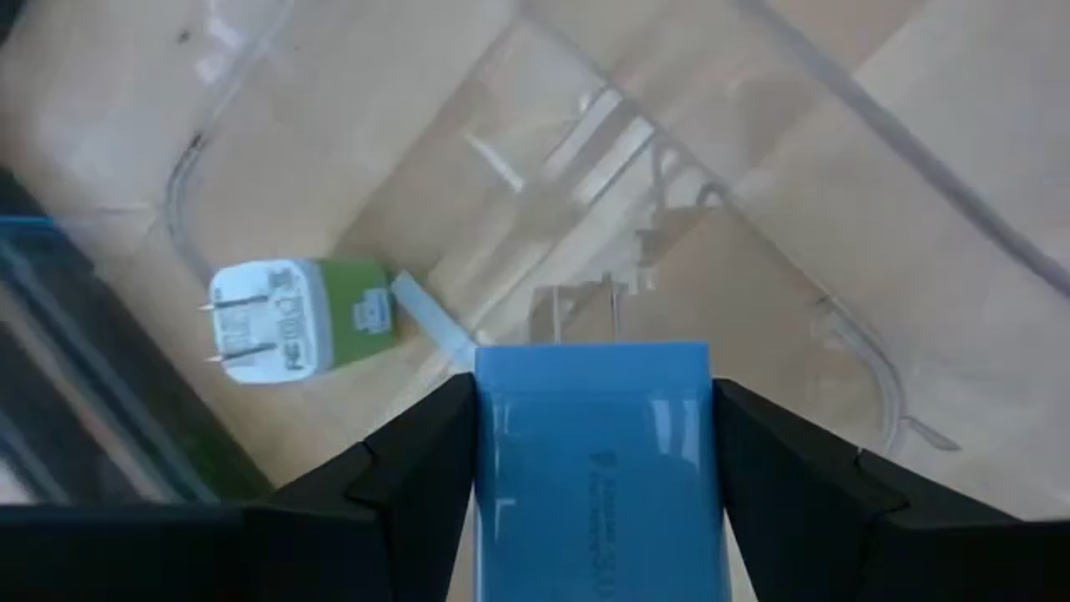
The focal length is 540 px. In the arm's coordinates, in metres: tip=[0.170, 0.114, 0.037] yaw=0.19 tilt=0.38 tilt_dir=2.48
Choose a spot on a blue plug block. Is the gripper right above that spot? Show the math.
Blue plug block: pixel (596, 460)
Spot straight below the gripper: (590, 401)
Gap right in the image ≈ 0.004 m
Gap up in the image ≈ -0.006 m
Image right, in the arm's axes = (cos(yaw), sin(yaw)) = (cos(0.19), sin(0.19)) = (0.982, 0.189)
Image up, in the arm's axes = (-sin(yaw), cos(yaw)) = (-0.189, 0.982)
Move = gap right * image right + gap up * image up = 0.004 * (0.982, 0.189) + (-0.006) * (-0.189, 0.982) = (0.005, -0.005) m
Target = tip + move = (0.170, 0.114) + (0.005, -0.005) = (0.175, 0.109) m
Length of the move = sqrt(0.005^2 + (-0.005)^2) = 0.007 m
Lined up (within 0.02 m)? 0.007 < 0.02, so yes
